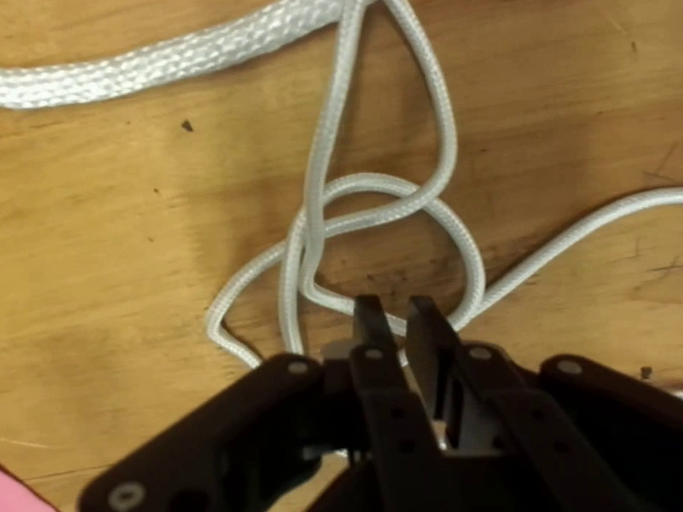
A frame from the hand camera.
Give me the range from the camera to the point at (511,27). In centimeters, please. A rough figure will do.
19 centimeters
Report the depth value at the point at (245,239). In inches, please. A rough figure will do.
8 inches
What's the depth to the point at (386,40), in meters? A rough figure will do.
0.19 meters
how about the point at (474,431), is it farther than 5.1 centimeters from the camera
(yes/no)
Yes
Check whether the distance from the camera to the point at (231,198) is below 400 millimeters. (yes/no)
Yes
